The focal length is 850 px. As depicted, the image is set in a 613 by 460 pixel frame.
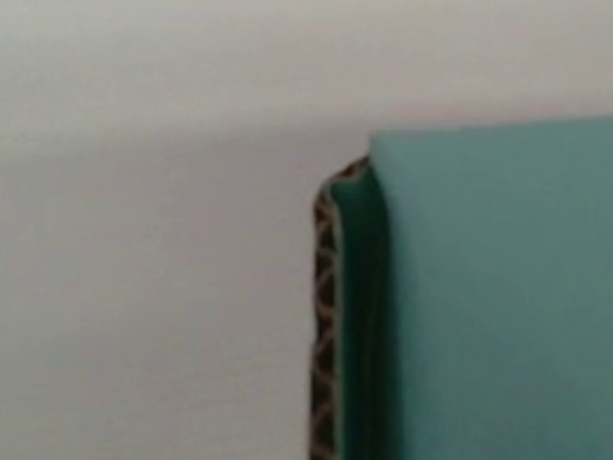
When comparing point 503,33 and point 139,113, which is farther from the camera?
point 503,33

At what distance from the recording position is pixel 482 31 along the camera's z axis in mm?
324

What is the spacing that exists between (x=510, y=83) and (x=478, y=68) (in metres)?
0.013

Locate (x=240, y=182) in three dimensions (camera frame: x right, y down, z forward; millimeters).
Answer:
(-20, -14, 262)

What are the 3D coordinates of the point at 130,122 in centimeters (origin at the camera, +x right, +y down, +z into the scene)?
(-5.3, -3.3, 26.7)

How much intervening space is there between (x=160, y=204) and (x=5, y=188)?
42 millimetres

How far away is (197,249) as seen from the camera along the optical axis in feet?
0.808

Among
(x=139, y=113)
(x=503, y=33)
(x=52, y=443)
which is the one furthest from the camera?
(x=503, y=33)

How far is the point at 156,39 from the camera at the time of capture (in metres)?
0.287

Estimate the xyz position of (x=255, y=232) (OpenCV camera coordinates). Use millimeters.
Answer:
(-15, 1, 253)

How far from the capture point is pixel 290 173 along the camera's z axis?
26.8cm

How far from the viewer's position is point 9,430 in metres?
0.208

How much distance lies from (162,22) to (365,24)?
0.073m

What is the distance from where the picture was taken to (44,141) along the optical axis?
0.842 ft

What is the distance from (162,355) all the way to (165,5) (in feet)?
0.428

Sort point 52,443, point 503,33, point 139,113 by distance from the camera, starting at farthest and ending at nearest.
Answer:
point 503,33 → point 139,113 → point 52,443

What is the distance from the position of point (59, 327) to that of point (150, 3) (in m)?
0.125

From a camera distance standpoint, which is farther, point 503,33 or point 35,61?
point 503,33

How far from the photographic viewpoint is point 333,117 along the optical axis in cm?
28.4

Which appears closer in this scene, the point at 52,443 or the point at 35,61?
the point at 52,443

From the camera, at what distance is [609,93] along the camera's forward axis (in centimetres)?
32.0

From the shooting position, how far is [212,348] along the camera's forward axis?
0.755 feet

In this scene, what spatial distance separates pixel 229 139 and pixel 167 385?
85mm
